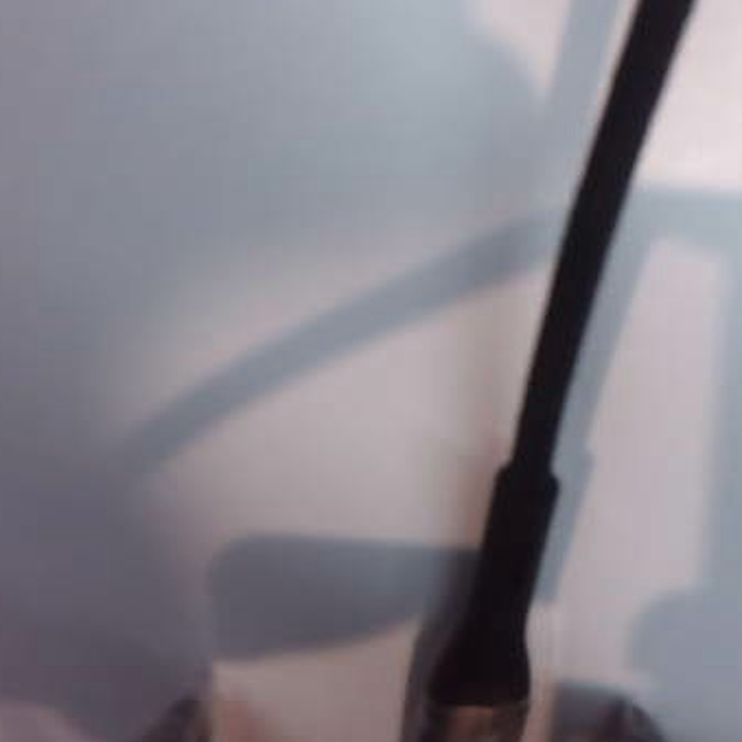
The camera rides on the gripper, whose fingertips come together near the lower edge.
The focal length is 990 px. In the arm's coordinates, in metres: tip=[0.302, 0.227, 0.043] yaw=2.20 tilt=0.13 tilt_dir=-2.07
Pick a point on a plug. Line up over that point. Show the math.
Plug: at (476, 729)
Where the gripper would land: (416, 696)
Error right in the image ~ 0.006 m
Error up in the image ~ -0.002 m
Image right, in the arm's axes = (cos(yaw), sin(yaw)) = (cos(2.20), sin(2.20)) = (-0.589, 0.808)
Image up, in the arm's axes = (-sin(yaw), cos(yaw)) = (-0.808, -0.589)
Move = error right * image right + error up * image up = 0.006 * (-0.589, 0.808) + (-0.002) * (-0.808, -0.589) = (-0.002, 0.006) m
Goal = tip + move = (0.302, 0.227) + (-0.002, 0.006) = (0.300, 0.233) m
Distance to move = sqrt((-0.002)**2 + 0.006**2) = 0.006 m
Lined up to begin with (within 0.02 m)? 0.006 < 0.02, so yes
